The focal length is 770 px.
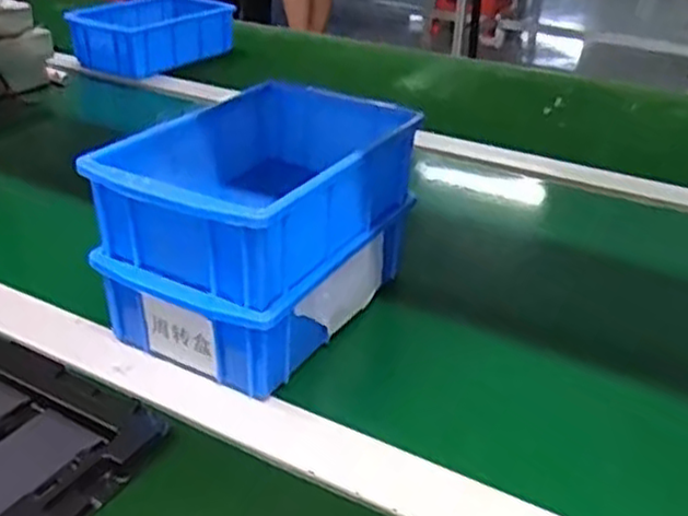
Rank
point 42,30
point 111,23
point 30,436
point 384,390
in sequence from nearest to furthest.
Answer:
1. point 30,436
2. point 384,390
3. point 42,30
4. point 111,23

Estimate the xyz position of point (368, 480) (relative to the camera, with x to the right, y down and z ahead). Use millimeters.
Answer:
(13, 118, 407)

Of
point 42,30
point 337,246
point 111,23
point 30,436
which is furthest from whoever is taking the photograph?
point 111,23

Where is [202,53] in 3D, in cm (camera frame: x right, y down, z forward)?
(-19.8, -28.7, 107.1)

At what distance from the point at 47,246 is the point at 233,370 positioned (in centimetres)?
71.2

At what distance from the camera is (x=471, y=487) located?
399 millimetres

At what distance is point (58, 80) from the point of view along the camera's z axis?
95.4cm

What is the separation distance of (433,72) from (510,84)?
0.11m

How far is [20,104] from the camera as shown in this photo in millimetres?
935

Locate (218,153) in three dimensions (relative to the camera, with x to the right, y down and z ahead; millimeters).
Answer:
(-91, -76, 553)

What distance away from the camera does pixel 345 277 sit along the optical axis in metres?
0.49

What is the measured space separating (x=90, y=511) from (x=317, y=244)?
0.19 m

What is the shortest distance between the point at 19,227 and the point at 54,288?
0.11 m

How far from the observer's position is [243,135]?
0.57m

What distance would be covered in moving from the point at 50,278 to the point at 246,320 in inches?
29.64

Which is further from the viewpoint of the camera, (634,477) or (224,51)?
(224,51)

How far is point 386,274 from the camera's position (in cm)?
56.7

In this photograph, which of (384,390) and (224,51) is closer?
(384,390)

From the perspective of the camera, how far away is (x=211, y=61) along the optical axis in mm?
1085

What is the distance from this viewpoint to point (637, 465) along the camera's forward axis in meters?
0.50

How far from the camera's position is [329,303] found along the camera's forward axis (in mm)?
488

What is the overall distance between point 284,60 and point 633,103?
0.48 m
